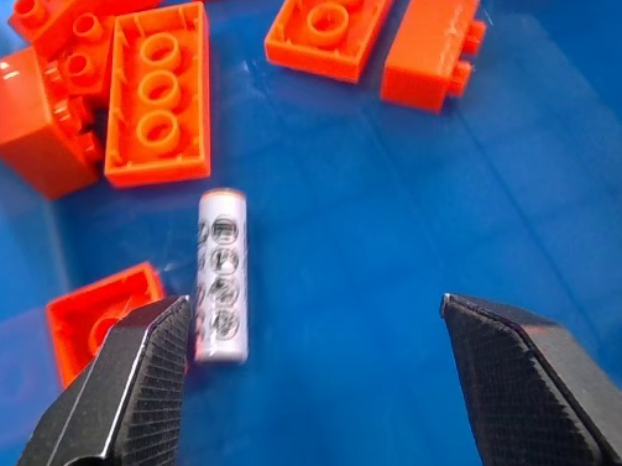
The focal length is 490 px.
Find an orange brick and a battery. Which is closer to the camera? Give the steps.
Orange brick: pixel (323, 32), depth ≈ 14.8 cm
Battery: pixel (221, 258), depth ≈ 12.7 cm
Comparison: 12.7 < 14.8
Answer: battery
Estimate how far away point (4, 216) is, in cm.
13.0
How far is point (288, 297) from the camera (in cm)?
13.6
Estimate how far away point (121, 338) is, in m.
0.078
